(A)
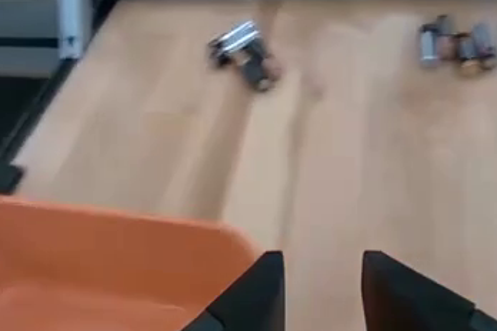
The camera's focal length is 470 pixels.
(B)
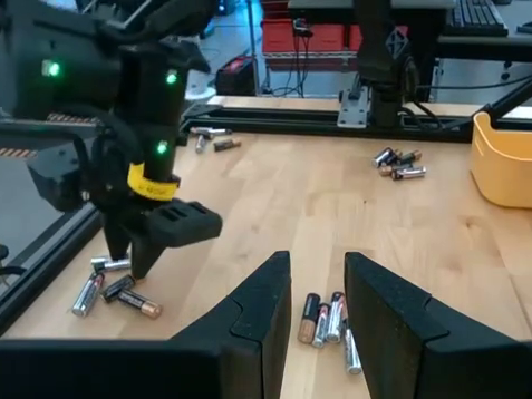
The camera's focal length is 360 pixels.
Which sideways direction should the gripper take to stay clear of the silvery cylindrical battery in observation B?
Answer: Right.
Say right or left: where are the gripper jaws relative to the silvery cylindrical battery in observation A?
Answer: Left.
